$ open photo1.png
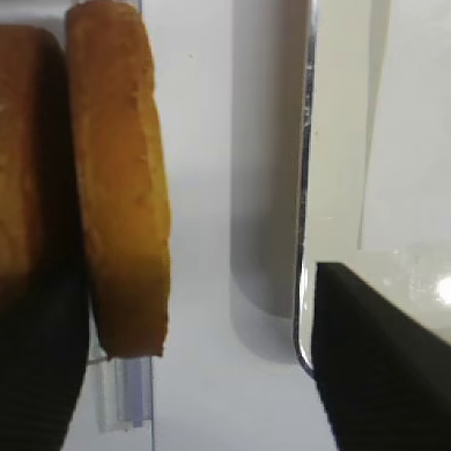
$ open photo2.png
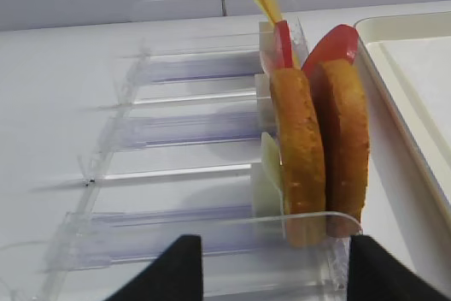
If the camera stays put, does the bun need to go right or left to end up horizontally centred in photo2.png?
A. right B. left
B.
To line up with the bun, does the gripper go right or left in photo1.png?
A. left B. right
A.
